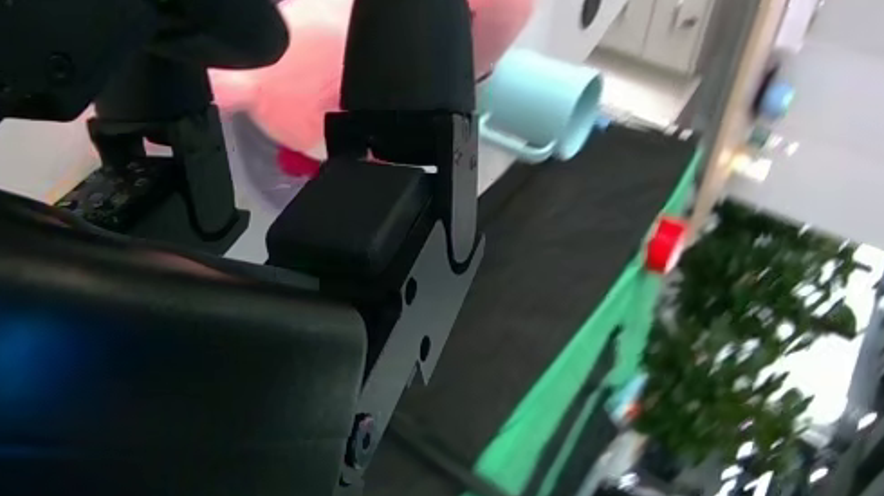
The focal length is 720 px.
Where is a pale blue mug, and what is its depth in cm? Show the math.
Pixel: (540, 105)
Edges: (522, 159), (551, 58)
Size in the image = √((551 − 522)² + (159 − 58)²) = 105 px
Physical size ≈ 8.5 cm
Distance = focal length × physical size / size in the image = 720 × 8.5 / 105 = 58.3 cm
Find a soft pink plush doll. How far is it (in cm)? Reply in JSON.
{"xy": [287, 96], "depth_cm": 31.8}
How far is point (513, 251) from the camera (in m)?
1.044
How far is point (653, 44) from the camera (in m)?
2.135
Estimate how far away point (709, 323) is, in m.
3.944
